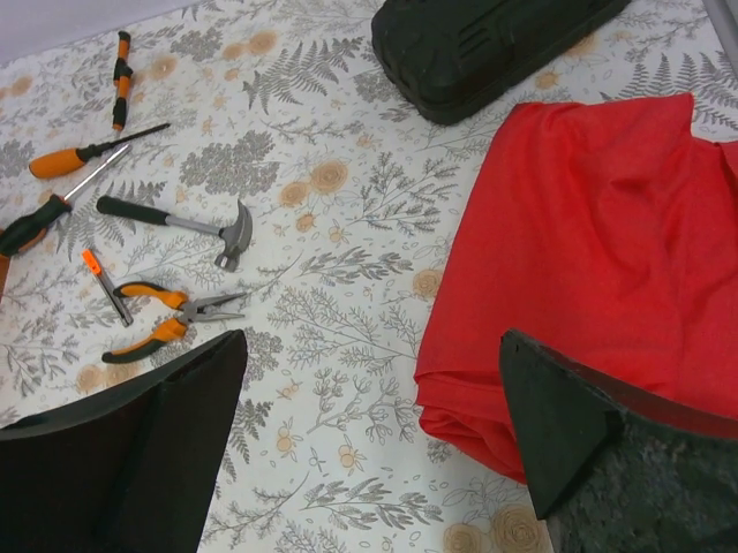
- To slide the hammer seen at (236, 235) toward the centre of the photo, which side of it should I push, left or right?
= left
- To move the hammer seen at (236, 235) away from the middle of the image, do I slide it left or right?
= left
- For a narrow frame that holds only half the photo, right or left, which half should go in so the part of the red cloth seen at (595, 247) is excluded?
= left
